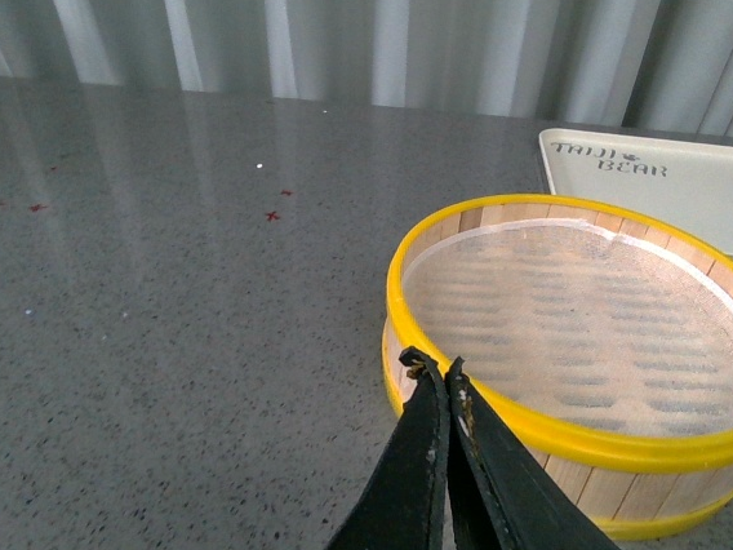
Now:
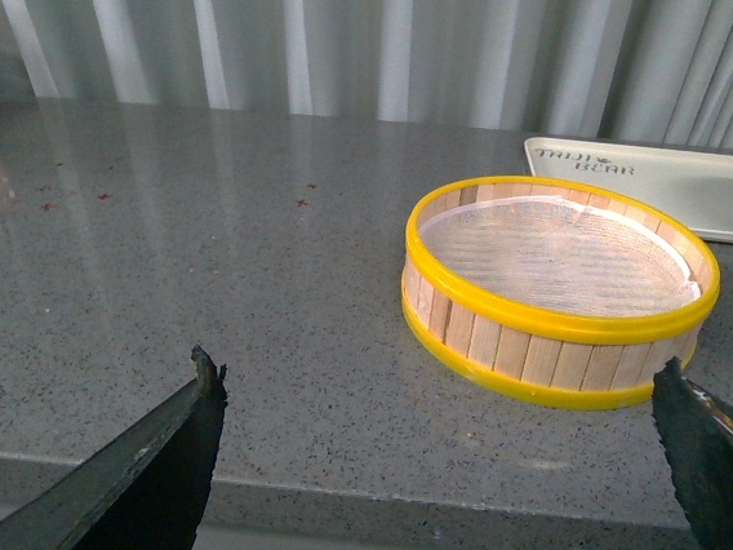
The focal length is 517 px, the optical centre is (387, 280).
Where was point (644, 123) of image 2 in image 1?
[677, 111]
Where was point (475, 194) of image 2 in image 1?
[479, 217]
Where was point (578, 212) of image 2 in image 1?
[607, 240]
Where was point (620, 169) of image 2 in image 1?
[650, 169]
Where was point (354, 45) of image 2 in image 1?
[343, 19]
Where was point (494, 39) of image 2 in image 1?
[506, 12]
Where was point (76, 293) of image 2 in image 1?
out of view
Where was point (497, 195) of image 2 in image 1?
[506, 218]
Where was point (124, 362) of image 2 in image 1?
[13, 461]
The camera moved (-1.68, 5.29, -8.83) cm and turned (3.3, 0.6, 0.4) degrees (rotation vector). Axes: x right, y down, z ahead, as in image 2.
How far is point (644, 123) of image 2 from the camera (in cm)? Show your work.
Same point in image 1: (677, 111)
Lens distortion: small
Corrected for the turn = (677, 111) rotated by (-3.3, -0.6, -0.4) degrees = (664, 142)
Shift in x = 664 − 644 = 20 px
Pixels from centre = 664 − 387 = 277 px
Depth = (focal length × move right − pixels from centre × move ahead) ÷ shift = (517 × (-1.68) − 277 × (-8.83)) ÷ 20 = (-868.56 − (-2445.91)) ÷ 20 = 1577.35 ÷ 20 = 78.9 cm
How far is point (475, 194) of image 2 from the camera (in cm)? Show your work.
Same point in image 1: (479, 217)
Lens distortion: small
Corrected for the turn = (479, 217) rotated by (-3.3, -0.6, -0.4) degrees = (473, 247)
Shift in y = 247 − 194 = 53 px
Pixels from centre = 247 − 280 = -33 px
Depth = (focal length × move down − pixels from centre × move ahead) ÷ shift = (517 × 5.29 − (-33) × (-8.83)) ÷ 53 = (2734.93 − 291.39) ÷ 53 = 2443.54 ÷ 53 = 46.1 cm
